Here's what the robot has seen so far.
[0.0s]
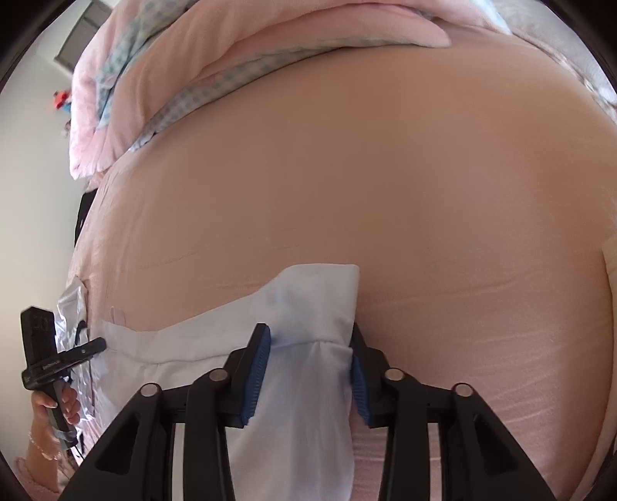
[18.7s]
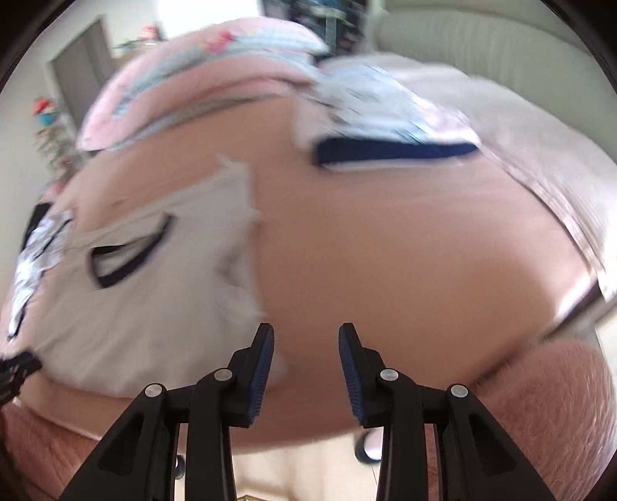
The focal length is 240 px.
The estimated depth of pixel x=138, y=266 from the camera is 0.226 m.
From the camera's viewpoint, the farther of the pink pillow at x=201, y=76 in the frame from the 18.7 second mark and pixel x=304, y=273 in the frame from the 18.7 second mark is the pink pillow at x=201, y=76 in the frame from the 18.7 second mark.
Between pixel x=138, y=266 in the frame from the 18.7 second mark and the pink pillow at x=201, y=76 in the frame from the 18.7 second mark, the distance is 0.640 m.
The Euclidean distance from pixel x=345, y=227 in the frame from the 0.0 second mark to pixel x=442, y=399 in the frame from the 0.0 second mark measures 0.103 m.
